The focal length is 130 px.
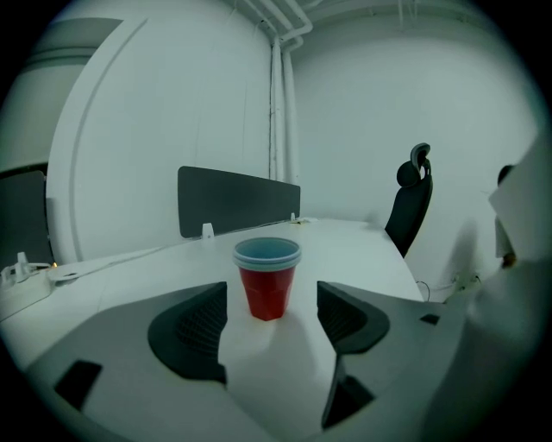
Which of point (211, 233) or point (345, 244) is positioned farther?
point (211, 233)

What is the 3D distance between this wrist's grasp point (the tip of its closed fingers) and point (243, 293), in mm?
103

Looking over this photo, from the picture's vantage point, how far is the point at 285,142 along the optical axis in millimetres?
984

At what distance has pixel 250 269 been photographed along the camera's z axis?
10.2 centimetres

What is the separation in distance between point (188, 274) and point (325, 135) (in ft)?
3.98

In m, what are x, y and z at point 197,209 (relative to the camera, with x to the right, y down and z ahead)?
(-0.265, -0.035, 0.398)

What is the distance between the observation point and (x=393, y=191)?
29.51 inches

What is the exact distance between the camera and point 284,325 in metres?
0.12

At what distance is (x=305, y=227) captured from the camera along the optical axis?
66.3 cm

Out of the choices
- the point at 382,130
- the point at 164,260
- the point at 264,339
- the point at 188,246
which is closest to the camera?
the point at 264,339

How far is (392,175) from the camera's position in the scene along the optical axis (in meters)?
0.74

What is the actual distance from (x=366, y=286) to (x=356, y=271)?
0.05 meters

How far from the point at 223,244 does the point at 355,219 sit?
934 millimetres

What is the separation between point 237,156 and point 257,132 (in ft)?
0.84

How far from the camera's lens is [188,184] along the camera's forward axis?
1.199 ft

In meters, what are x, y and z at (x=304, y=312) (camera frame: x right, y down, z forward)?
(0.036, 0.115, 0.140)

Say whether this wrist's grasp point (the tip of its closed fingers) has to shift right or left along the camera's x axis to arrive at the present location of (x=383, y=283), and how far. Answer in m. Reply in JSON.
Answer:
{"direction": "right", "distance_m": 0.177}

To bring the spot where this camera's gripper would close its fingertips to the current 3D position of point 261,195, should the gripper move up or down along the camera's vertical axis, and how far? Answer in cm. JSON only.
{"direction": "up", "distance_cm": 17.4}

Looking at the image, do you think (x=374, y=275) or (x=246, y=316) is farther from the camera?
(x=374, y=275)

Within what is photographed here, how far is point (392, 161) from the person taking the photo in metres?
0.72

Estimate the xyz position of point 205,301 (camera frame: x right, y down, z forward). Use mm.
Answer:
(-40, 47, 62)

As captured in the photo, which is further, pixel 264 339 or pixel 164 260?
pixel 164 260

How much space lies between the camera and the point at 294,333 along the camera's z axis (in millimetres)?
109

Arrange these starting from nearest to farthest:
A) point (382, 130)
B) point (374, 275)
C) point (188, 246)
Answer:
point (374, 275)
point (188, 246)
point (382, 130)

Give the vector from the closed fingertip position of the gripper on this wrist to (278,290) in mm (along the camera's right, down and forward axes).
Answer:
(-6, 16, 9)

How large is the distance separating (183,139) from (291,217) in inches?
29.07

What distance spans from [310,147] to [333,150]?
19.7 centimetres
